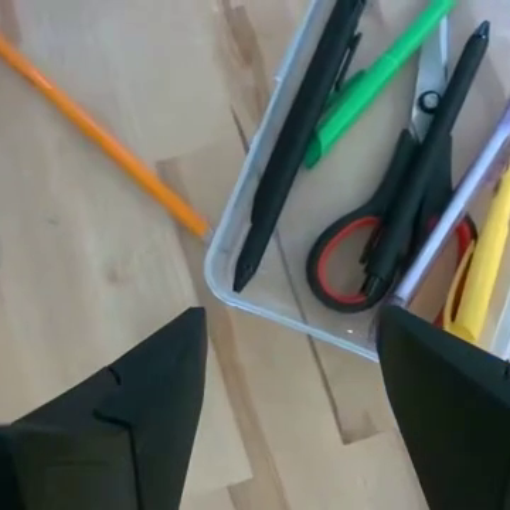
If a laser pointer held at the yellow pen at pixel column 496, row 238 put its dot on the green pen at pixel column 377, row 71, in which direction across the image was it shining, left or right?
Left

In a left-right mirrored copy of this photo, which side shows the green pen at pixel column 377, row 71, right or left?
Left

